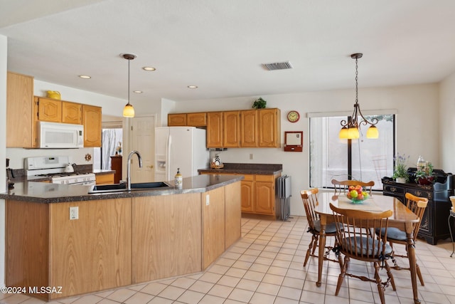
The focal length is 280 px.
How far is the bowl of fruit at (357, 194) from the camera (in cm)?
291.2
